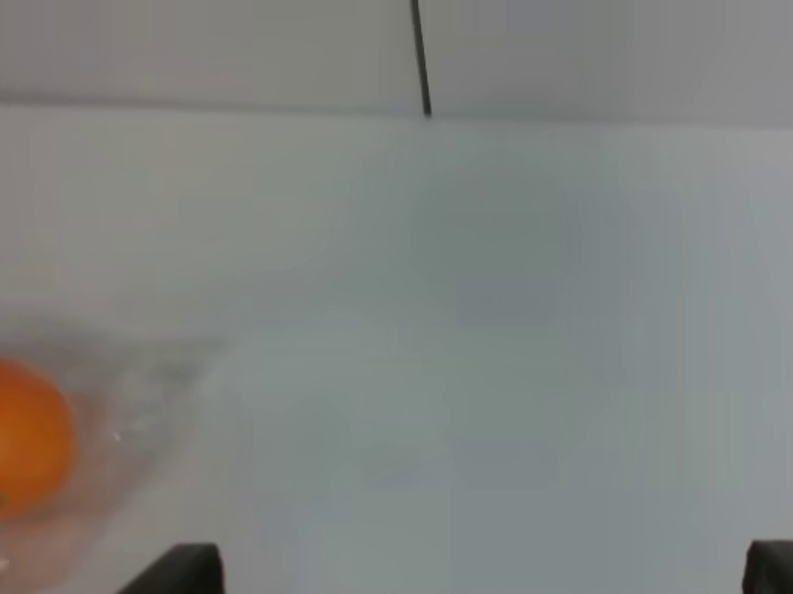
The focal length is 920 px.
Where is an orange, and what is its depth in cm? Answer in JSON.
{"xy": [16, 417], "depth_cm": 43.2}
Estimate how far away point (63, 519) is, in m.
0.478
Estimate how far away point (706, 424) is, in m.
0.486
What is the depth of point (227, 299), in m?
0.542
